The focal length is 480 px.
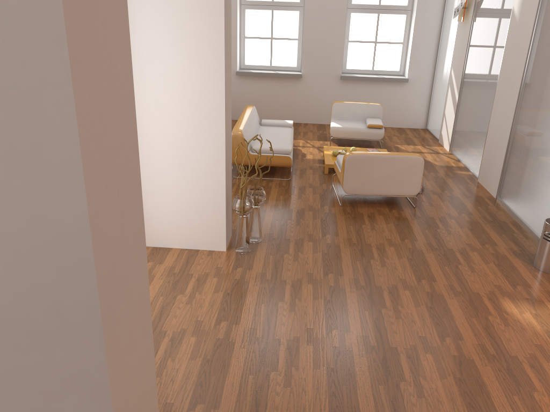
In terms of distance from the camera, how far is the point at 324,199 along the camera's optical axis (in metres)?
5.84

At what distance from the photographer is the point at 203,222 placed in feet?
14.5

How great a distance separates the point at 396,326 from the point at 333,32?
23.6 ft

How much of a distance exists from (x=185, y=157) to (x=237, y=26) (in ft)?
19.8

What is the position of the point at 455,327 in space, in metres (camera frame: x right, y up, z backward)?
(1.33, -0.89, -3.50)

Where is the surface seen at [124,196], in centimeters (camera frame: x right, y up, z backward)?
(-58, 4, -185)

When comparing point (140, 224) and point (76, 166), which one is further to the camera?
point (140, 224)

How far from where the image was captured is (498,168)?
19.8 feet

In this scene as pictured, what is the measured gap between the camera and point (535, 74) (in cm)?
524

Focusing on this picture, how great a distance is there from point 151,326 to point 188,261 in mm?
2010

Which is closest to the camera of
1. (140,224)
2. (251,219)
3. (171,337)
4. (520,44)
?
(140,224)

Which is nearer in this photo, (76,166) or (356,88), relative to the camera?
(76,166)

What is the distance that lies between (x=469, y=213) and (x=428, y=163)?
201 centimetres

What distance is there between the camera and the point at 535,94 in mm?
5208

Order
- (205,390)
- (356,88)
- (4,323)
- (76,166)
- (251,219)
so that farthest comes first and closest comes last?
(356,88)
(251,219)
(205,390)
(4,323)
(76,166)

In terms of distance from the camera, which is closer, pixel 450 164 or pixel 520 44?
pixel 520 44

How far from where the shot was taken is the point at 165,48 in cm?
385

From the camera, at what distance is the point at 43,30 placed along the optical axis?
1335 millimetres

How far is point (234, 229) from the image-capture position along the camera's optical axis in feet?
16.2

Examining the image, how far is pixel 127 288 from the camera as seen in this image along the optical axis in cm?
193

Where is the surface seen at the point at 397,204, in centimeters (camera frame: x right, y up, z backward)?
(148, 2, -577)

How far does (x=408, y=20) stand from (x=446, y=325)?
7565mm

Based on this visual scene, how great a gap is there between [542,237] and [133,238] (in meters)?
3.79
